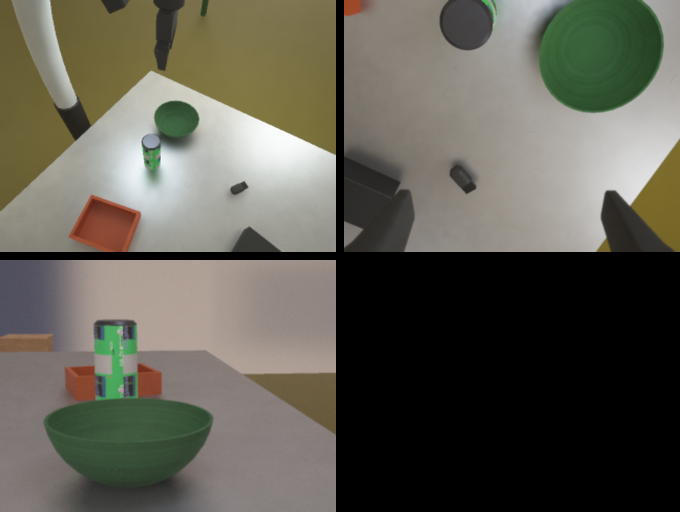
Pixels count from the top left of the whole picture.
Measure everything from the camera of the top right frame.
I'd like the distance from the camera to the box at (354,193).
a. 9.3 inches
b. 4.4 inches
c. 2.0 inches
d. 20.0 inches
d
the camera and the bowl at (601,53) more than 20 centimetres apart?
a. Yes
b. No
a
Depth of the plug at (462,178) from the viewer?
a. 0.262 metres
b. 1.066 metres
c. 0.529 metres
c
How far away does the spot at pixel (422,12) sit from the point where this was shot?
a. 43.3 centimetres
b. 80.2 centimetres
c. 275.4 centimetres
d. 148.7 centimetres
a
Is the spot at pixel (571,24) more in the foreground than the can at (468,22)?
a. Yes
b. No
b
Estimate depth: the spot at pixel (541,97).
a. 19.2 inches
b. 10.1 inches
a
